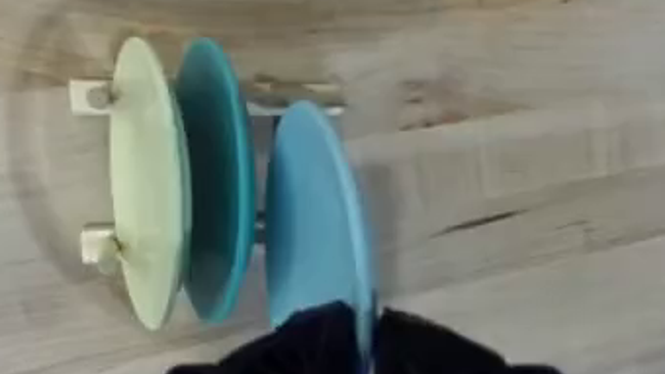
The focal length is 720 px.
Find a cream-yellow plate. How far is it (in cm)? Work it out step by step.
Pixel: (149, 173)
Endpoints: (141, 39), (158, 328)
Size in pixels = sqrt((158 - 141)**2 + (328 - 39)**2) = 289 px
True size ~ 10.6 cm
Distance from the camera = focal length * true size / size in pixels = 720 * 10.6 / 289 = 26.4 cm
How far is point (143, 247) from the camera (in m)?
0.284
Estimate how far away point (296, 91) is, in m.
0.353
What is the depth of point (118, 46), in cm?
33.1
